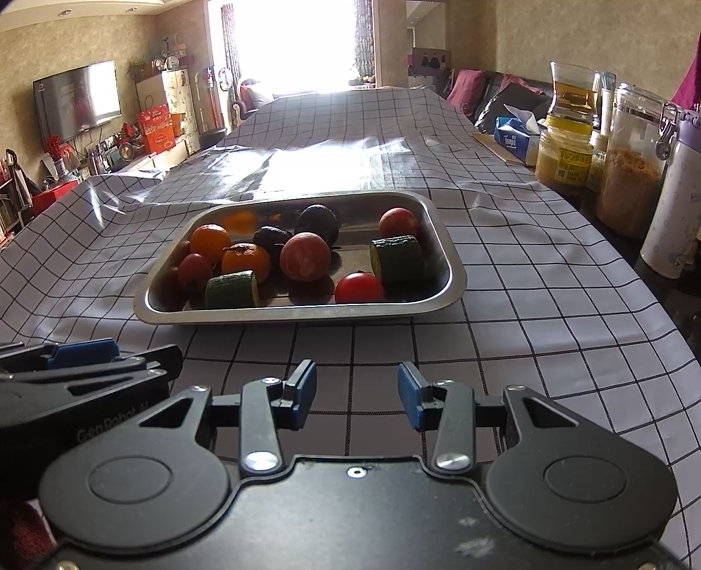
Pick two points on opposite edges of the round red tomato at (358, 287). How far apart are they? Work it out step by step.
Physical size ≈ 3.1 cm
Edges: (335, 288), (382, 286)
Apparent size = √((382 − 335)² + (288 − 286)²) = 47 px
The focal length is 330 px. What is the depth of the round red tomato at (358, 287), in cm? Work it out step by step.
Distance from the camera = focal length × physical size ÷ apparent size = 330 × 3.1 ÷ 47 = 21.8 cm
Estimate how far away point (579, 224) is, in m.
0.322
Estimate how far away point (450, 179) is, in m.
0.408
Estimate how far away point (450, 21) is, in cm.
295.2
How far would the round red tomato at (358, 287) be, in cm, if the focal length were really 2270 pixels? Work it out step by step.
Distance from the camera = focal length × physical size ÷ apparent size = 2270 × 3.1 ÷ 47 = 149.7 cm
